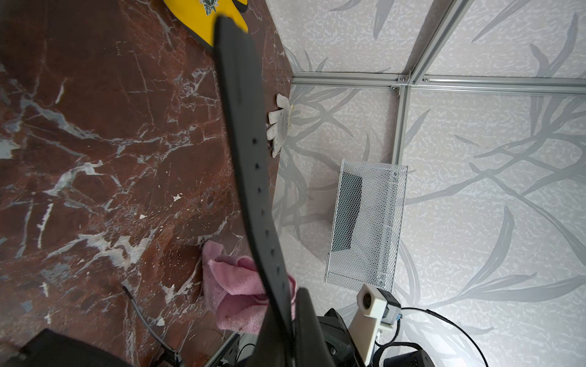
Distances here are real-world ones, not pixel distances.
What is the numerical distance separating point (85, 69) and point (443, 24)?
0.607 meters

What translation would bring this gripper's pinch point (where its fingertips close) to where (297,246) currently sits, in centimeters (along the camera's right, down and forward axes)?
(1.9, 16.1, 63.5)

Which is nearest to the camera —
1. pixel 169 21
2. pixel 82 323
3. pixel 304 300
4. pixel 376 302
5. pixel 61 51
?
pixel 304 300

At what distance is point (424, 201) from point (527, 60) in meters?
0.412

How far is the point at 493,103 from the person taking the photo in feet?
2.032

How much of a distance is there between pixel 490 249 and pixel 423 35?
0.591 m

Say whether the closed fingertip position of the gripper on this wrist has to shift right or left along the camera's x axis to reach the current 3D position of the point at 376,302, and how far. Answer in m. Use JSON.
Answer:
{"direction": "right", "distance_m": 0.111}

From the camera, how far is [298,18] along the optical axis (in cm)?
51.8

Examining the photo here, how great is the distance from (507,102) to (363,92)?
41.2 cm

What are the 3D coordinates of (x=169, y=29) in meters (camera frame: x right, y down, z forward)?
(-0.138, -0.162, 0.232)

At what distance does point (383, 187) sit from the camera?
0.652m

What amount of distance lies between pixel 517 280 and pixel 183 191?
874 mm

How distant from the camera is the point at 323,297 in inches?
27.45

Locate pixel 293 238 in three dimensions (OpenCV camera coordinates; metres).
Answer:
(0.006, 0.186, 0.736)

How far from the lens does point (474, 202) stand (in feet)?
2.019

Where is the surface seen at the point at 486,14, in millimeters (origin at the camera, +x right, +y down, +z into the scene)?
(412, -333, 434)

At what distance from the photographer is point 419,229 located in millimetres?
645

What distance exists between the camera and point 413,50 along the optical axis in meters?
0.566

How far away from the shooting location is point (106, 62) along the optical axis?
0.587ft

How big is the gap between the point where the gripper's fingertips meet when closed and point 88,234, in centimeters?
20.2

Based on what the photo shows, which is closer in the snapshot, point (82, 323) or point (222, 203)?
point (82, 323)

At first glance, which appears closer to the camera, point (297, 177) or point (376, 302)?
point (376, 302)

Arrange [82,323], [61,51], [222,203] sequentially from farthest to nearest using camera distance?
[222,203]
[82,323]
[61,51]

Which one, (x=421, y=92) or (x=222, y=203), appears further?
(x=421, y=92)

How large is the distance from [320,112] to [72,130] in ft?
2.219

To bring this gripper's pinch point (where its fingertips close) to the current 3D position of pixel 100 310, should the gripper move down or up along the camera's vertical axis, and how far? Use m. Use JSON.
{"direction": "down", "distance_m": 0.067}

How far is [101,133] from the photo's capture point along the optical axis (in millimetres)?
183
